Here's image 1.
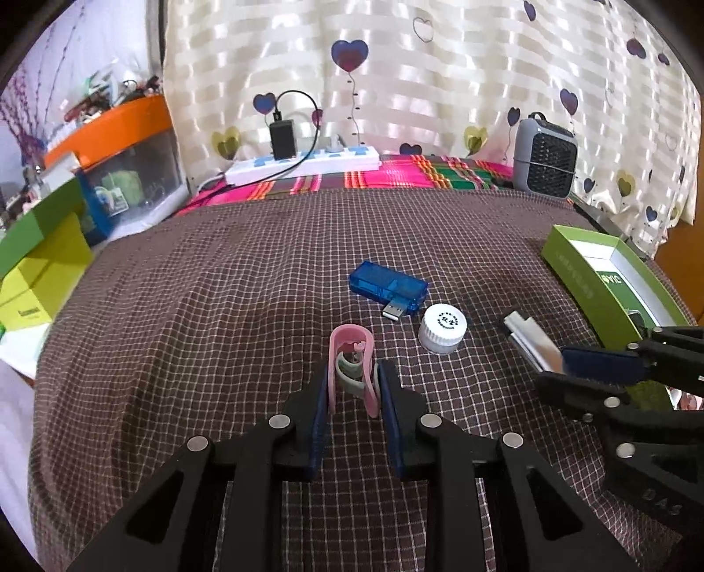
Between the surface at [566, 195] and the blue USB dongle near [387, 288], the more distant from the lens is the surface at [566, 195].
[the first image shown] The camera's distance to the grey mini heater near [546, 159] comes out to 28.7cm.
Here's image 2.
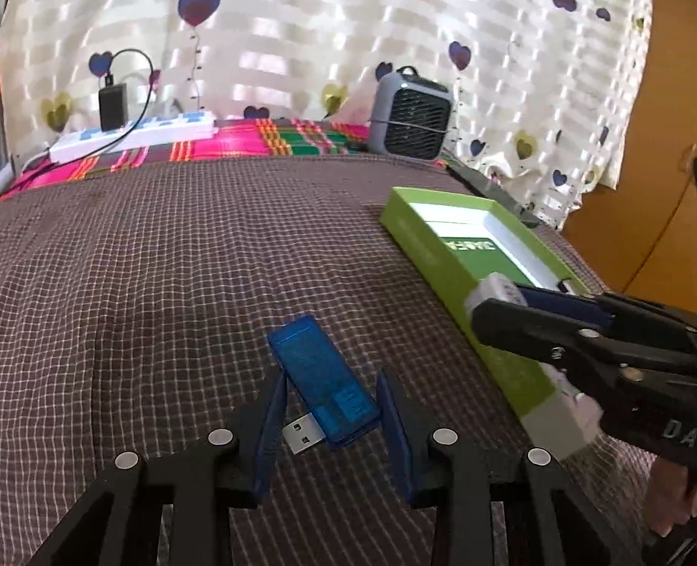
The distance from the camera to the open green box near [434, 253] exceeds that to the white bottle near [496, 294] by 10.4cm.
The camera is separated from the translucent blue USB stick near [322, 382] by 11.0cm.
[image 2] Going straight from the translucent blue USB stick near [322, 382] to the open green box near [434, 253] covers 14.6cm.
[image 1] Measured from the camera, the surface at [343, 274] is 21.3cm away.
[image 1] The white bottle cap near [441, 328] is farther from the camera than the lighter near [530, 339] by 2.5cm.
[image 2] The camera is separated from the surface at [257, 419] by 8.3cm.
